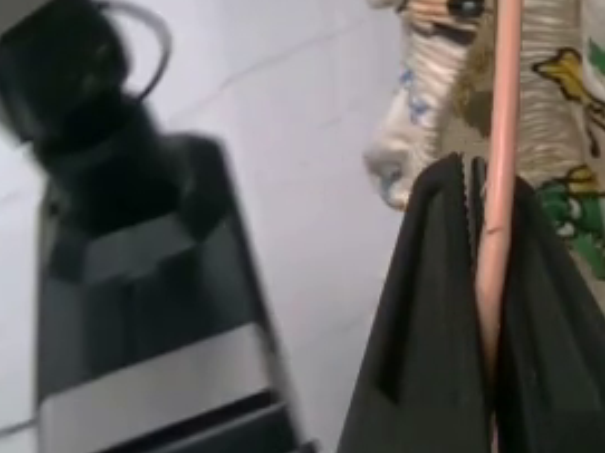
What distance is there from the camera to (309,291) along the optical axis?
1.408 m

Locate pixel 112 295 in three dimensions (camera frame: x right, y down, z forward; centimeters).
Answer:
(-12.6, 4.6, 50.8)

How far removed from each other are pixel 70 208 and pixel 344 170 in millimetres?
1143

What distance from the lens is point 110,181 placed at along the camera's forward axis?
0.514 meters

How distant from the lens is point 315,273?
1.439 m

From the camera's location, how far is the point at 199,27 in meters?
2.128

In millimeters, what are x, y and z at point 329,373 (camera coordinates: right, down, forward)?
(49, 257, 1272)

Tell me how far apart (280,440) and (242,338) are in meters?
0.068

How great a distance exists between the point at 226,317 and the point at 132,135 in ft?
0.471

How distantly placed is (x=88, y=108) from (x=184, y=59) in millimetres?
1595

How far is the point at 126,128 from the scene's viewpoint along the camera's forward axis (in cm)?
50.6

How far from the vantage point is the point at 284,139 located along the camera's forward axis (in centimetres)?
173.5

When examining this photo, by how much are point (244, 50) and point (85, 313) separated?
1616 mm

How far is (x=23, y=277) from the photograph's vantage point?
1.516 metres

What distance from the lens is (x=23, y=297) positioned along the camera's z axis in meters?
1.478

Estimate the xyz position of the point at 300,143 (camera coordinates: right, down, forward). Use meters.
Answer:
(-0.002, -0.197, 1.724)

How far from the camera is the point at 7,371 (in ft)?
4.466

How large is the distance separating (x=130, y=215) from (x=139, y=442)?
17.0cm
